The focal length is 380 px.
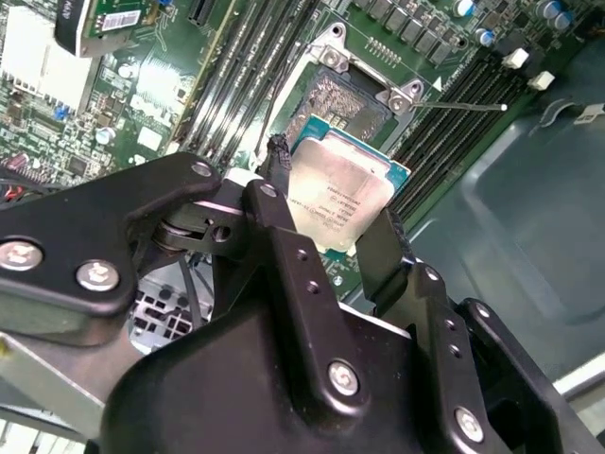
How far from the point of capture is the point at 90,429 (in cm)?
6.0

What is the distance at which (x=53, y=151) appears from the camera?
0.247 metres

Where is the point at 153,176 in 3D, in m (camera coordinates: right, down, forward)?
(-0.038, -0.012, 0.096)

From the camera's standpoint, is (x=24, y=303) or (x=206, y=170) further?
(x=206, y=170)

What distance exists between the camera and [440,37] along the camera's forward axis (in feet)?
0.667

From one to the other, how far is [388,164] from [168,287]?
24.8 cm

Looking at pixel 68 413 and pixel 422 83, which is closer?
pixel 68 413

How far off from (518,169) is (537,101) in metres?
0.045

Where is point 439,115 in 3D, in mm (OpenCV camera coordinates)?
(84, -66, 226)

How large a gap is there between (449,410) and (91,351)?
0.065 metres

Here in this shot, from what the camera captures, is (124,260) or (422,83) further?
(422,83)

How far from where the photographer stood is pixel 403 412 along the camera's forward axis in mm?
73

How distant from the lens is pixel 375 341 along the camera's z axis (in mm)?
87

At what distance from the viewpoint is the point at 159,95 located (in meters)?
0.225

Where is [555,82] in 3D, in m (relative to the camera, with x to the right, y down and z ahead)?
(0.146, -0.081, 0.212)

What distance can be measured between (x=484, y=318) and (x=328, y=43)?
164 millimetres

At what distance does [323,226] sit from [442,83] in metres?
0.125

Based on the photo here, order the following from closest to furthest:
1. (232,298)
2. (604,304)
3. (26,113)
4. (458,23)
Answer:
(232,298) → (604,304) → (458,23) → (26,113)

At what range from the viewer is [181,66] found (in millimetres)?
217

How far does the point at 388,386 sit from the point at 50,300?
0.210 feet

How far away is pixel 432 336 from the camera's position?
8.9cm

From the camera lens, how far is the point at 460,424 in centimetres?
6.8

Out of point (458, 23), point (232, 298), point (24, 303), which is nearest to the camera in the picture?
point (24, 303)
